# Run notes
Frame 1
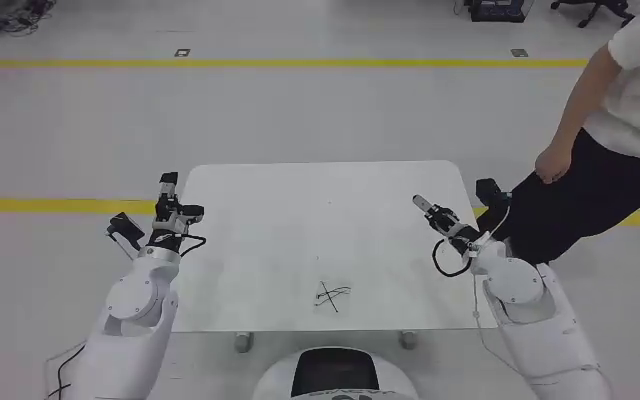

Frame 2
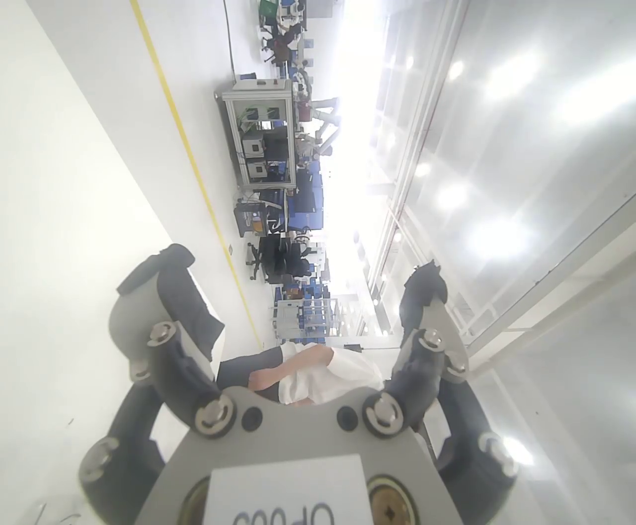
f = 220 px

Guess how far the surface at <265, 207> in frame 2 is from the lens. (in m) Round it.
3.3 m.

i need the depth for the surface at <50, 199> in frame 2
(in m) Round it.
0.3 m.

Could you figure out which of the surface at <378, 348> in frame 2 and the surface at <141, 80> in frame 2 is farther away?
The surface at <378, 348> in frame 2.

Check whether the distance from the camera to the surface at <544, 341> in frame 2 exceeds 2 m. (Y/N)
Y.

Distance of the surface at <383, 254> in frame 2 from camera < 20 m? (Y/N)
Y.

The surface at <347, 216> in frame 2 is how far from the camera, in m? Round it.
6.7 m.

